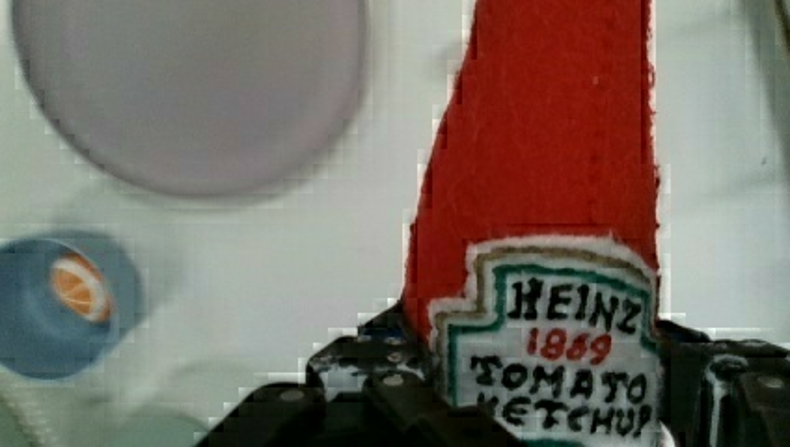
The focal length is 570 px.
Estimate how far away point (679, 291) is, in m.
0.411
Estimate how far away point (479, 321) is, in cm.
12.2
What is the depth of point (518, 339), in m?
0.120
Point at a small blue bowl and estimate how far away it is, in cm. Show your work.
Location: (53, 343)
Opposite edges: (70, 231), (70, 377)
Apparent size = 377 - 231 = 146 px
Real size ≈ 10.0 cm
Distance from the camera = focal length · real size / apparent size = 570 · 10.0 / 146 = 39.0 cm
